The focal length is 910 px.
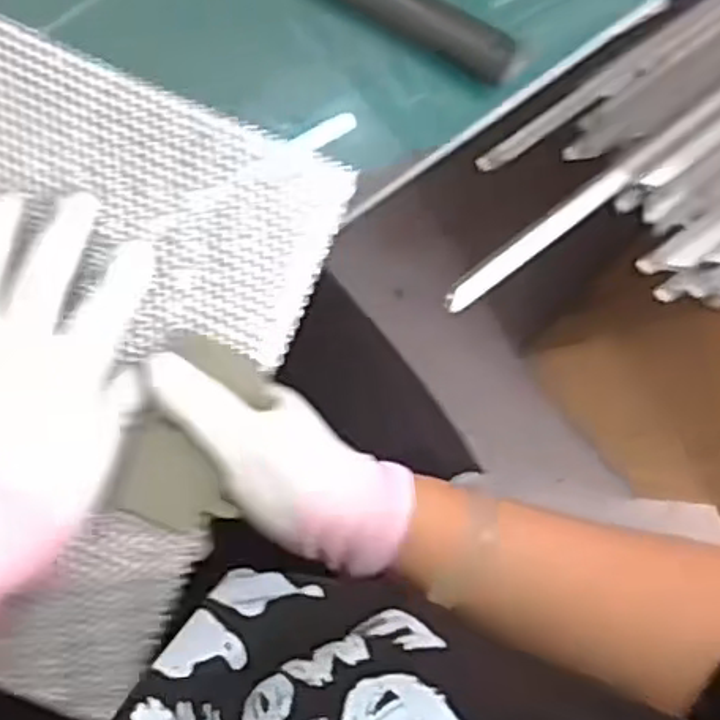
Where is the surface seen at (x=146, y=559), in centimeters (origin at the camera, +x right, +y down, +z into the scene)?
(-9.7, 9.1, 39.8)

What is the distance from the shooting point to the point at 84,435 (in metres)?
0.360

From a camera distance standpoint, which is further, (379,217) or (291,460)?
(379,217)

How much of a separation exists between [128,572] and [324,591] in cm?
9.6

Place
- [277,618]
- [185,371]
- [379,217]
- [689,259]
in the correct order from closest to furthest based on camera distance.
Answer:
[277,618]
[185,371]
[689,259]
[379,217]

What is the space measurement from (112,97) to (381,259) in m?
0.786

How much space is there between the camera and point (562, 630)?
40.4 centimetres

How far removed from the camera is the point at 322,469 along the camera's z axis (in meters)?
0.408

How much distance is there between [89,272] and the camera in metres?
0.394

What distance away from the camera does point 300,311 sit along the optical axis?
41.5cm

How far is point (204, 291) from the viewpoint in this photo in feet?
1.338

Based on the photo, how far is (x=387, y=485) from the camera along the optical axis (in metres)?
0.415

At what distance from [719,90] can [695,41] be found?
3.9 centimetres

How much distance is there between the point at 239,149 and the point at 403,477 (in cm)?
16.7

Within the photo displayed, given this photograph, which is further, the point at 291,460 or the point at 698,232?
the point at 698,232

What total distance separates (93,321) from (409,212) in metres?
0.809

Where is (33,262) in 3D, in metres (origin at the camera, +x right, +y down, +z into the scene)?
(-0.142, -0.043, 0.379)

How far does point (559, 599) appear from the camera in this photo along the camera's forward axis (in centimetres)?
40.4

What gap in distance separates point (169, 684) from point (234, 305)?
0.175m

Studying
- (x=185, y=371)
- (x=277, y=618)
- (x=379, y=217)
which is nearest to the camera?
(x=277, y=618)

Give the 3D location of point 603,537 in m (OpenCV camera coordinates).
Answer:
(0.101, 0.076, 0.411)

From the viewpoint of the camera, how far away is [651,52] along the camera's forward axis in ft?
2.219
